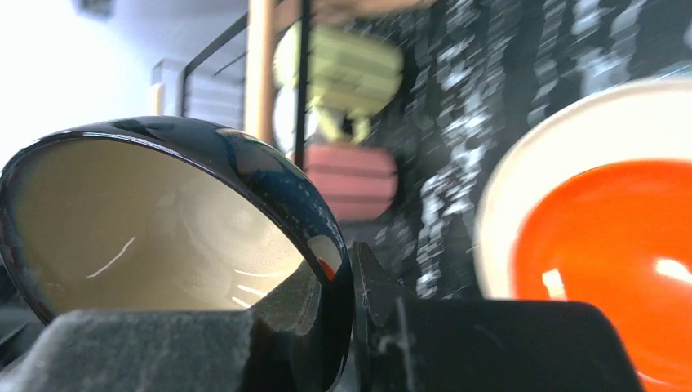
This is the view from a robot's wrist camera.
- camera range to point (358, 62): 0.350 metres
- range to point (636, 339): 0.207 metres
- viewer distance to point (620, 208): 0.206 metres
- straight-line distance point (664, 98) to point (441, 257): 0.221 metres
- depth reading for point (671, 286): 0.198 metres
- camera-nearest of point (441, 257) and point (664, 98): Point (664, 98)
